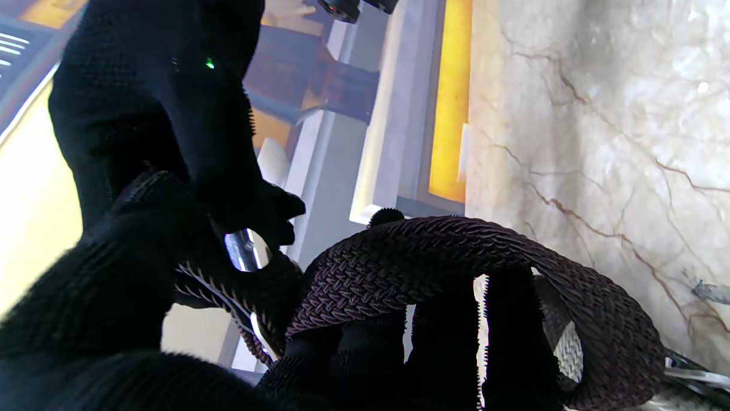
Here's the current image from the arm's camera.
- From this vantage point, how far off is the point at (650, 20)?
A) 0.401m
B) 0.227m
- B
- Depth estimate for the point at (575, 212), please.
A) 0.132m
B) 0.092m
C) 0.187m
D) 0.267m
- D
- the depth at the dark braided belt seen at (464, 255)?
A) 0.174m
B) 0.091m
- B
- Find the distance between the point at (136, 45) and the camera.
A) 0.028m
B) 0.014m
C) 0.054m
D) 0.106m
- D
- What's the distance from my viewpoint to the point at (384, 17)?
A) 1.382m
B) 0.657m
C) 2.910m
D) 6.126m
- B
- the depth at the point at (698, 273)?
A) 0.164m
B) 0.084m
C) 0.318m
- A
